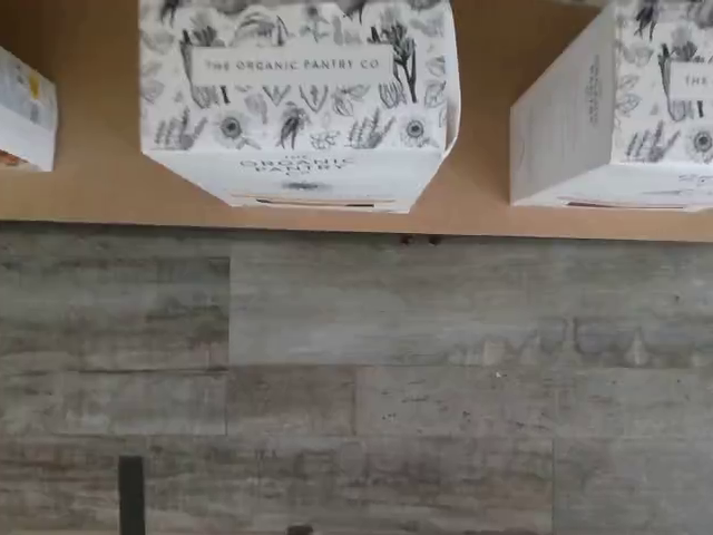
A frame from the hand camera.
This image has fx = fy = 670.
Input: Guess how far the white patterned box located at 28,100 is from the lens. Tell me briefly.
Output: 401 mm.
